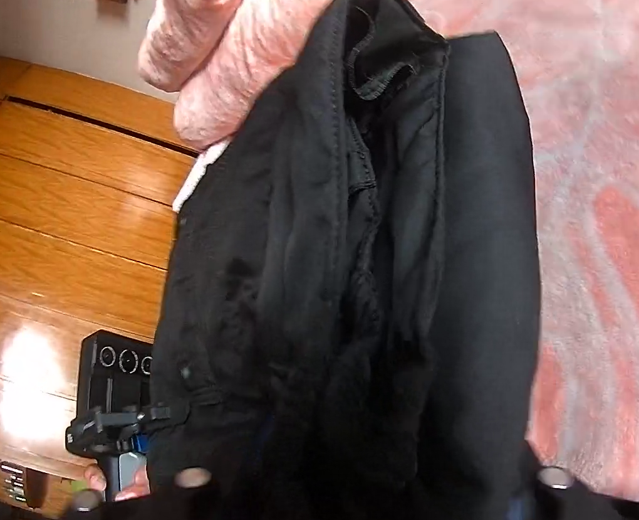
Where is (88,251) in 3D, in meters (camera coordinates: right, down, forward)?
(-1.255, -0.084, 1.827)

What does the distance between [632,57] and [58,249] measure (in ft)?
7.368

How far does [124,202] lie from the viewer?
2011 mm

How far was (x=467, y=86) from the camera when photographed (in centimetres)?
11.3

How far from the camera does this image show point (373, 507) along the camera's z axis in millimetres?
92

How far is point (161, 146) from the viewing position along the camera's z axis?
2.219 metres

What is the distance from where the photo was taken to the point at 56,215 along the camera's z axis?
1.783 metres

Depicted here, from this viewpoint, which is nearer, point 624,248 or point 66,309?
point 624,248

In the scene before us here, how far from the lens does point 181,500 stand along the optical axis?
2.70 inches

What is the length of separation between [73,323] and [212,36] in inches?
64.25

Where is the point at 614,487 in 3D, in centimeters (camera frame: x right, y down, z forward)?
(7.2, 5.5, 6.2)

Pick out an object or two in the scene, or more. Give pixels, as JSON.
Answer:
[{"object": "pants", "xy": [373, 276]}, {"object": "wooden wardrobe", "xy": [29, 213]}]

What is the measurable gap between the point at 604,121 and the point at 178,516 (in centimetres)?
16.5

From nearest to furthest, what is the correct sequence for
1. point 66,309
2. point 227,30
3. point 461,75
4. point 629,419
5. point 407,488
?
point 629,419 < point 407,488 < point 461,75 < point 227,30 < point 66,309

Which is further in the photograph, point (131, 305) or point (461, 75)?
point (131, 305)

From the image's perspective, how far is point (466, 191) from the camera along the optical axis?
0.337 ft

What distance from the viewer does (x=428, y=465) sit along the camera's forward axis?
8.6cm

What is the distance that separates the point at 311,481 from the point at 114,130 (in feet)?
8.350
